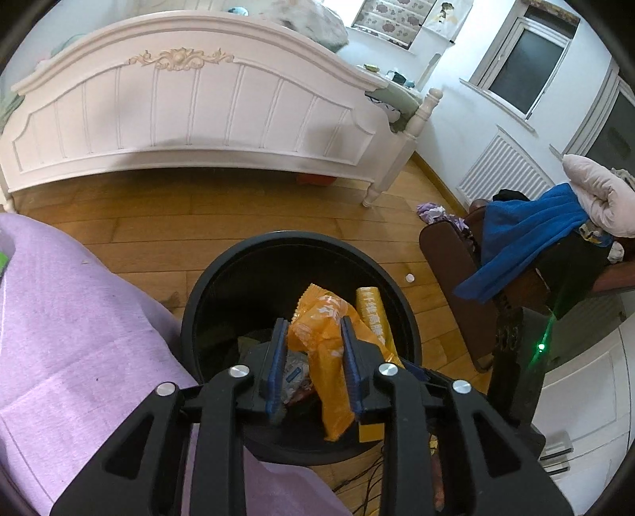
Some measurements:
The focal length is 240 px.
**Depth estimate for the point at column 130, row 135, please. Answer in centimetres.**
Roughly 57.5cm.

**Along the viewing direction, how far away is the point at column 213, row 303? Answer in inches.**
Somewhere near 10.7in.

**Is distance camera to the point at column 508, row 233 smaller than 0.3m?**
no

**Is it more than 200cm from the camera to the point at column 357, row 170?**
no

